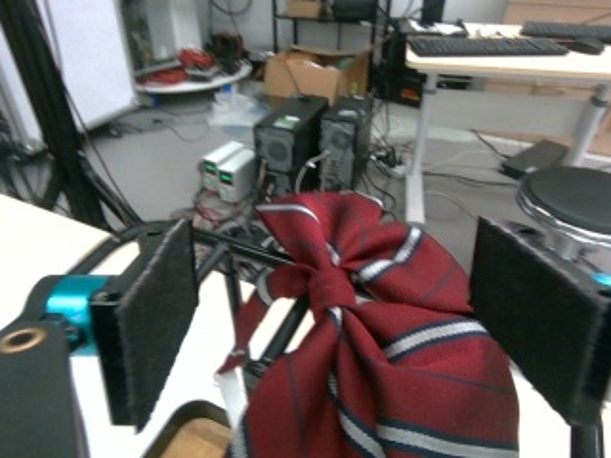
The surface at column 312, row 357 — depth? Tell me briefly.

About 12.4 centimetres from the camera.

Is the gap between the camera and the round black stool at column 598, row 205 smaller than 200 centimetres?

yes

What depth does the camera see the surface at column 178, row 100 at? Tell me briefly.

Depth: 271.5 centimetres.

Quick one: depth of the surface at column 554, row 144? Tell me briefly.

210.1 centimetres.

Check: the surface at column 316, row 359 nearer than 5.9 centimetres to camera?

no

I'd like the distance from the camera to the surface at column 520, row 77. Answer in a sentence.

That's 111.2 centimetres.

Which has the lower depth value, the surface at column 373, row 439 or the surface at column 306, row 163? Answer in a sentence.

The surface at column 373, row 439 is closer to the camera.

